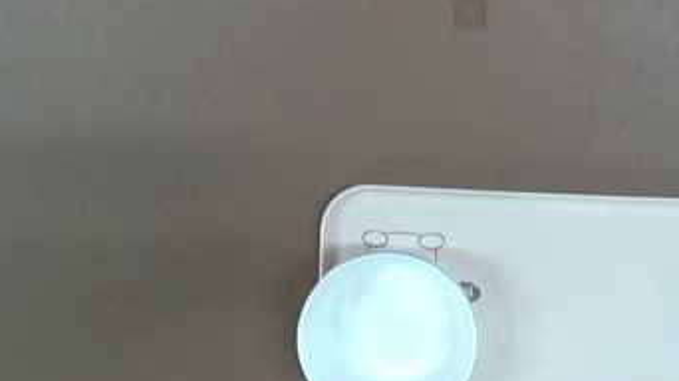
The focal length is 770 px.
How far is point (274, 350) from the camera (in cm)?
56.9
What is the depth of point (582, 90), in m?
0.554
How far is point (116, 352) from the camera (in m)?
0.569
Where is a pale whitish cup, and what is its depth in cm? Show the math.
Position in the image: (386, 340)
Opposite edges: (298, 339), (475, 339)
Apparent size = 475 - 298 = 177 px
Actual size ≈ 11.8 cm
Depth = focal length * actual size / apparent size = 770 * 11.8 / 177 = 51.3 cm
